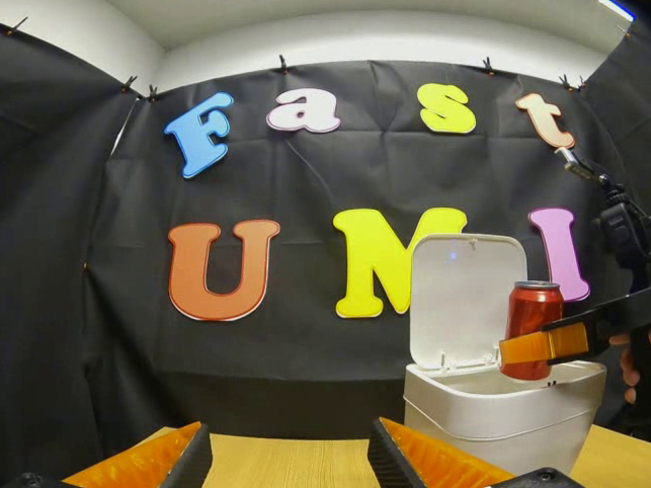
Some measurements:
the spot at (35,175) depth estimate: 56 cm
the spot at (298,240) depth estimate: 80 cm
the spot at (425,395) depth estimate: 29 cm
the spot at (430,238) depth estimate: 42 cm
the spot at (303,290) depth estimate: 75 cm
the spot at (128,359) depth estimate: 67 cm
